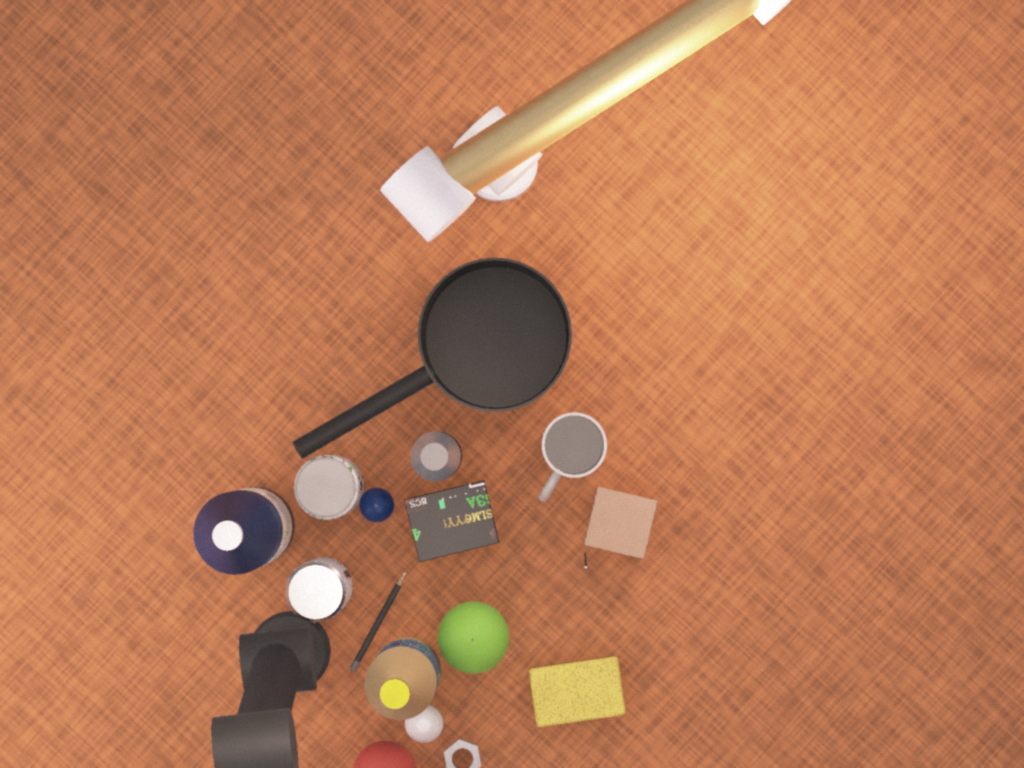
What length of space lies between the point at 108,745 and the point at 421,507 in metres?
0.447

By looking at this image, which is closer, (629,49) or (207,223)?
(629,49)

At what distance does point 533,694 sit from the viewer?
3.306 m

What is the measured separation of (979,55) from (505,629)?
0.841 metres

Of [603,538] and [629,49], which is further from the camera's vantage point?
[603,538]

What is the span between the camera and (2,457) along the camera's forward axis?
334.0 cm

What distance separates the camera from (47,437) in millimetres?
3340

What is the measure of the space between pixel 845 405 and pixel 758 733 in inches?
15.08

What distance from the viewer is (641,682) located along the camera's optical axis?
3330 mm

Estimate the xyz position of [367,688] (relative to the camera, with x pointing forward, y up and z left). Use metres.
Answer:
(3.138, -0.324, 0.154)

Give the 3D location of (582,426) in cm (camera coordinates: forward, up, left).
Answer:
(333.1, -4.8, -8.0)

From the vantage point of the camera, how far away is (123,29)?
131.77 inches

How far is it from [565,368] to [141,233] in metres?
0.504

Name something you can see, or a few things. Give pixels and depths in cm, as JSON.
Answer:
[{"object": "bottle", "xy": [403, 678], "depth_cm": 306.9}, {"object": "pot", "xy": [476, 345], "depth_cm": 333.4}]

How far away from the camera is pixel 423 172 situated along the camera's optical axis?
2.961m

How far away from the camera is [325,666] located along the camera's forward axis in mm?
3301

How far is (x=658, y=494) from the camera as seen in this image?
3333mm
